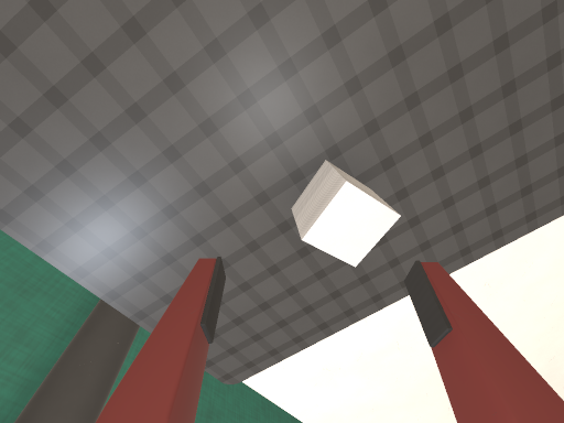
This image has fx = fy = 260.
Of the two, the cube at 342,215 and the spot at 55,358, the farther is the spot at 55,358.
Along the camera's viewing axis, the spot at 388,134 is 0.161 m out.
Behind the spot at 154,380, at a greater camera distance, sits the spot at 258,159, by 0.087 m.
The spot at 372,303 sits 0.228 m from the camera.
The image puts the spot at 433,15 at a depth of 0.135 m.
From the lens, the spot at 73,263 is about 0.178 m away.
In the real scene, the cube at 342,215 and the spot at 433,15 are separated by 0.116 m, point to point.
